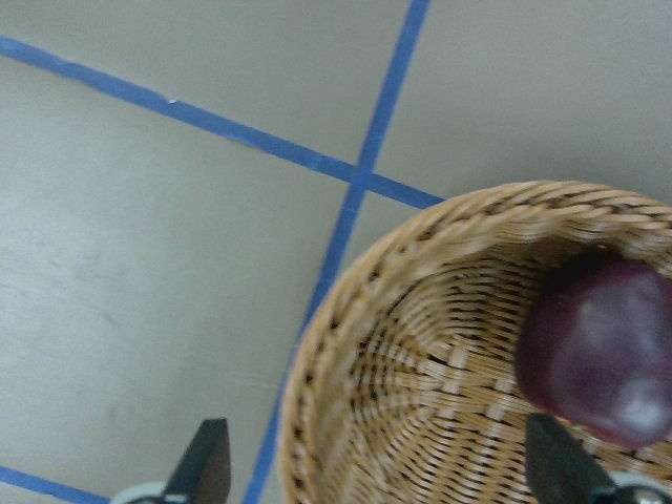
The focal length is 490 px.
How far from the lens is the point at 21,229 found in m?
0.269

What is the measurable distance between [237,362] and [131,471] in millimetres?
97

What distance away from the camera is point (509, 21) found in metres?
0.259

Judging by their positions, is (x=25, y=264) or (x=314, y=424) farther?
(x=25, y=264)

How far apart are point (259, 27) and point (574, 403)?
24.6 cm

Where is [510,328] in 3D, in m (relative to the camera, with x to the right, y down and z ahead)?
(0.098, 0.043, 0.278)

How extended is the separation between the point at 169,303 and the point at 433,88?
18.9 cm

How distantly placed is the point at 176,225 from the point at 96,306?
2.63 inches

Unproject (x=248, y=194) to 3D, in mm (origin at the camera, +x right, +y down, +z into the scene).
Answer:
(-50, -32, 269)

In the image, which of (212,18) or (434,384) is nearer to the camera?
(212,18)

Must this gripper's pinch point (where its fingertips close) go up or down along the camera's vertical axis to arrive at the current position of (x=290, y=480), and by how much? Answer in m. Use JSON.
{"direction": "down", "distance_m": 0.052}

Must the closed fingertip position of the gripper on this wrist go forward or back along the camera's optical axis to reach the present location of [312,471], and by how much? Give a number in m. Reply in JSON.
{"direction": "forward", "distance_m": 0.083}

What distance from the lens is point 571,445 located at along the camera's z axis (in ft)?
0.405

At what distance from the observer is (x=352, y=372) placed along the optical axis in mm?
274

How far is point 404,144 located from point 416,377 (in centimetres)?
13.2

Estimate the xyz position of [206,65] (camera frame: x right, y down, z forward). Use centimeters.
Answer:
(-6.9, -9.8, 25.7)

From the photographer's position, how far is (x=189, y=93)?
0.849 ft

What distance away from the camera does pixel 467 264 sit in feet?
0.883

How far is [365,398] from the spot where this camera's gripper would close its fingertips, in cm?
12.2

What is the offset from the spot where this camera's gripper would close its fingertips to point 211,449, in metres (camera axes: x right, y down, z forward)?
(-0.045, -0.006, -0.033)

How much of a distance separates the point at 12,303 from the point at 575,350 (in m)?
0.302

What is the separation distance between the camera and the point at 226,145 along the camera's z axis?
0.867 ft

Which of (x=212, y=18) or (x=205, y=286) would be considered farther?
(x=205, y=286)

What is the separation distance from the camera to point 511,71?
0.263m

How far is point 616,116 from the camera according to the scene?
0.886 ft
